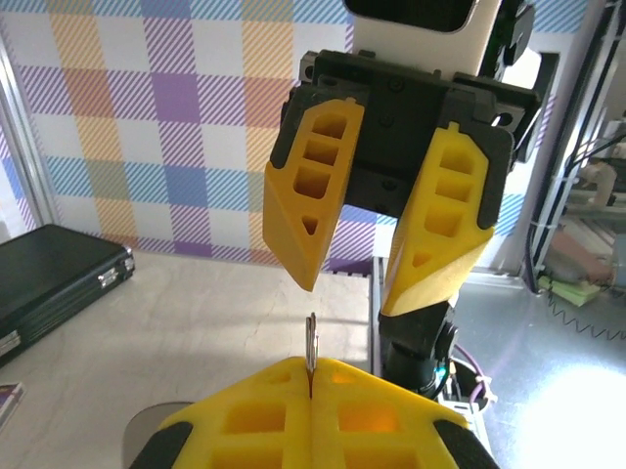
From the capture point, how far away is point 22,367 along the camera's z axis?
20.14 inches

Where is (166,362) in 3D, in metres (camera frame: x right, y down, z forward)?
(-0.196, 0.177, 0.531)

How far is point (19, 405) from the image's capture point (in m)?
0.462

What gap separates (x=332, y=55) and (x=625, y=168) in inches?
47.38

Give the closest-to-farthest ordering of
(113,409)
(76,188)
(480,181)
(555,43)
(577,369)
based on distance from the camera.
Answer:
(480,181) < (113,409) < (577,369) < (555,43) < (76,188)

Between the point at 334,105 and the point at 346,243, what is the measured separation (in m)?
0.673

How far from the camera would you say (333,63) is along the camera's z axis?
5.74 inches

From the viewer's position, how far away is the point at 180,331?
23.13 inches

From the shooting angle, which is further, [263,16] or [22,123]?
[22,123]

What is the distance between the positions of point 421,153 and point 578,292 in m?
0.685

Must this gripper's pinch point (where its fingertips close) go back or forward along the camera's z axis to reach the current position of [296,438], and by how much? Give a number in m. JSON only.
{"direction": "back", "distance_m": 0.033}

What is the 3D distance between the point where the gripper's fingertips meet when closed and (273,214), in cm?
5.4

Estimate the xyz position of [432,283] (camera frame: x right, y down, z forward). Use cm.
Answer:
(3.7, 1.4, 11.3)

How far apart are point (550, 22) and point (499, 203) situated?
24.66 inches

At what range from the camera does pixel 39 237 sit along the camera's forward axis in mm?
688

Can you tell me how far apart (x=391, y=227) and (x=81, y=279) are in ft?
1.825

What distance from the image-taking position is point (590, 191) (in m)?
1.047

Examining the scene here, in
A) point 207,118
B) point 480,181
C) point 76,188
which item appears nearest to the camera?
point 480,181

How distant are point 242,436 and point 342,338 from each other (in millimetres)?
547

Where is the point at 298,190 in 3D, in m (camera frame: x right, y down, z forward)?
(-0.003, -0.015, 0.128)

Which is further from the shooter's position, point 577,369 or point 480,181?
point 577,369

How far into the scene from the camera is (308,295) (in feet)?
2.236

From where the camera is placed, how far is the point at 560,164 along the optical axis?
63.3cm

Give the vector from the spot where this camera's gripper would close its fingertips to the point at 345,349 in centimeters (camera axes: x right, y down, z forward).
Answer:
(5.6, 13.4, 47.7)

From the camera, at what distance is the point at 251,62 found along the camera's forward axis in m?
0.665

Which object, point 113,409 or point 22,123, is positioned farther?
point 22,123

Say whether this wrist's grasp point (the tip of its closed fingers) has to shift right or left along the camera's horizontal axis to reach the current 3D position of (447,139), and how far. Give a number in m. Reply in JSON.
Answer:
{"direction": "right", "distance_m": 0.046}
